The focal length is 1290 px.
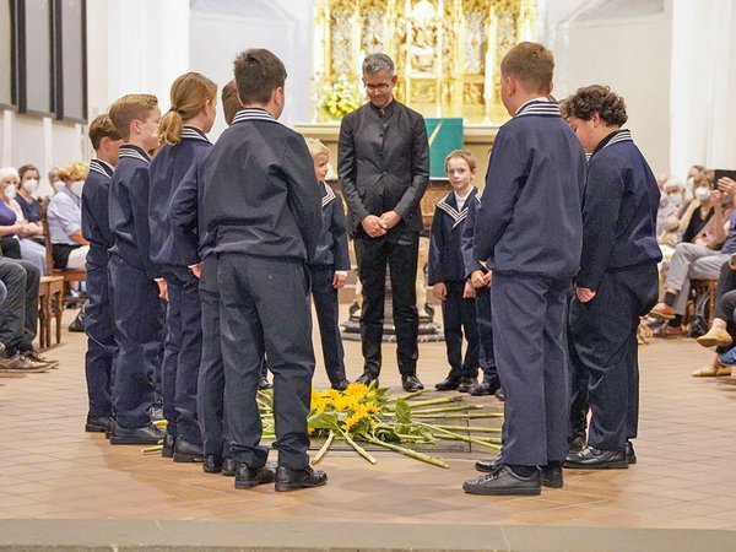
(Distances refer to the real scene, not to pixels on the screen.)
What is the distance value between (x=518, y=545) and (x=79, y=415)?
358 centimetres

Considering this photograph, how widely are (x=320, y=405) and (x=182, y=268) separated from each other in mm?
1093

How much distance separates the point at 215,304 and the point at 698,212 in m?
7.95

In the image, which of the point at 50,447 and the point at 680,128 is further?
the point at 680,128

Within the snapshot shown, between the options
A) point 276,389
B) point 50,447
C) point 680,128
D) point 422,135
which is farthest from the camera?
point 680,128

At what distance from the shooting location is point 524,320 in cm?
498

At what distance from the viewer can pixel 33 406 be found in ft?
23.8

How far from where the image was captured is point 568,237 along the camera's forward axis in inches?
196

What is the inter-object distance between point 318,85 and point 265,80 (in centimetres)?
1189

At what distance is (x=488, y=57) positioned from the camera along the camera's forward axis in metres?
16.8

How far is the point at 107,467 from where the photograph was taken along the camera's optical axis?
5.55 m

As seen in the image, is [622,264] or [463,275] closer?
[622,264]

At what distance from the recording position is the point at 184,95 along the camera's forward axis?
561 cm

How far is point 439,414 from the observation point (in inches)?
267

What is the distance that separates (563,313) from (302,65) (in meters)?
13.7

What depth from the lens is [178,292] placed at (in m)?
5.71

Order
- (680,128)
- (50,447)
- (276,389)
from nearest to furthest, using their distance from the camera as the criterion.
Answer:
(276,389) → (50,447) → (680,128)

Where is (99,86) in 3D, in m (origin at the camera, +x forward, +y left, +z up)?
(16.66, 3.46, 2.44)

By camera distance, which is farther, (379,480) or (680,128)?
(680,128)

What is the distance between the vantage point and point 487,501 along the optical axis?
4930 mm

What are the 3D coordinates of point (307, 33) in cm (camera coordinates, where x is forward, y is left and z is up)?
(1839, 86, 345)

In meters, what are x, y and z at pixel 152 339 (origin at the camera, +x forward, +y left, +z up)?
(6.14, 1.02, -0.30)

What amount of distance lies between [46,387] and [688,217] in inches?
265
